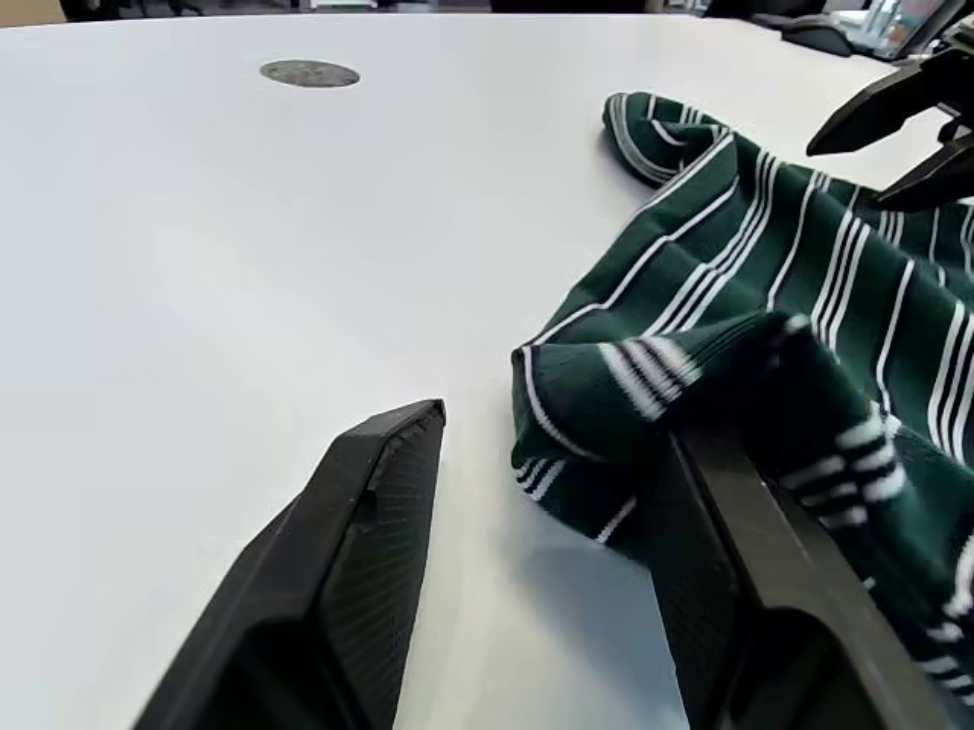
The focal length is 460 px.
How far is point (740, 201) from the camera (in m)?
0.221
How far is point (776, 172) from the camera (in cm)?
22.0
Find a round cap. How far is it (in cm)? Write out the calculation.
Location: (308, 72)
Opposite edges: (261, 73), (358, 73)
Apparent span = 358 - 261 = 97 px
Actual span ≈ 5.9 cm
Distance = focal length * actual span / apparent span = 460 * 5.9 / 97 = 28.0 cm
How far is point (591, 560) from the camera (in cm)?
10.2
